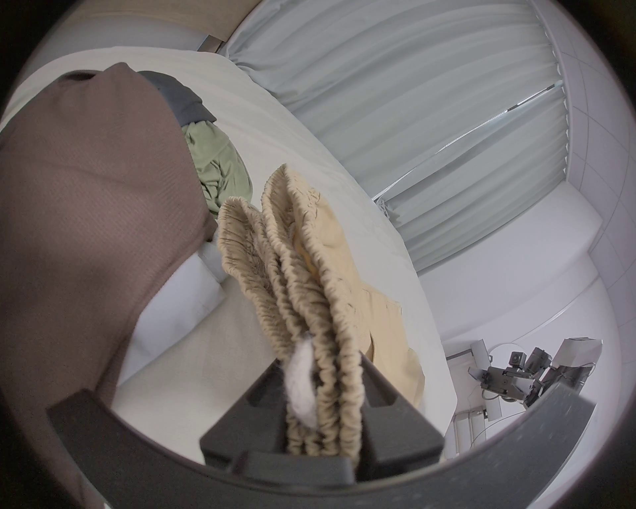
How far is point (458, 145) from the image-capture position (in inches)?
34.95

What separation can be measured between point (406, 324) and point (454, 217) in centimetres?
154.6

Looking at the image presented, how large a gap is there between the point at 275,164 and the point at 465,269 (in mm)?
2314

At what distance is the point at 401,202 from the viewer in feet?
4.29

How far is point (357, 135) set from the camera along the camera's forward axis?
0.94m

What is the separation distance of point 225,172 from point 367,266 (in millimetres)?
364

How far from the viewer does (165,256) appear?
0.08 m

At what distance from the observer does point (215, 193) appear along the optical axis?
0.504 ft

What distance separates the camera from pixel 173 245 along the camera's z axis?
90 millimetres

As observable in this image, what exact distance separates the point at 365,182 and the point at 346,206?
0.80m

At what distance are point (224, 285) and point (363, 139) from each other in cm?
118.4

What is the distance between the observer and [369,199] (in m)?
1.17

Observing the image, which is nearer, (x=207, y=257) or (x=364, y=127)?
(x=207, y=257)

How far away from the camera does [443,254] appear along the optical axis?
5.693ft

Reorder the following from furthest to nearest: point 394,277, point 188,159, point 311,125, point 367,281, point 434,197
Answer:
1. point 434,197
2. point 311,125
3. point 394,277
4. point 367,281
5. point 188,159

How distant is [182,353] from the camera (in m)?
0.09

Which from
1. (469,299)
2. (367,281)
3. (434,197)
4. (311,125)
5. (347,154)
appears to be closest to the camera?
(367,281)

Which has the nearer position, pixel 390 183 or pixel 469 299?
pixel 390 183

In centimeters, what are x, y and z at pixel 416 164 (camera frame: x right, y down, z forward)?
(71.8, -65.8, 106.1)

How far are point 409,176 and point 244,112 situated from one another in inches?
47.71

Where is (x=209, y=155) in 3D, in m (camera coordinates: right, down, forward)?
(-0.114, -0.105, 0.147)

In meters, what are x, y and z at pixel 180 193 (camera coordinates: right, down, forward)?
(-0.104, -0.047, 0.104)

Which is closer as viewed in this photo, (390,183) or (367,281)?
(367,281)
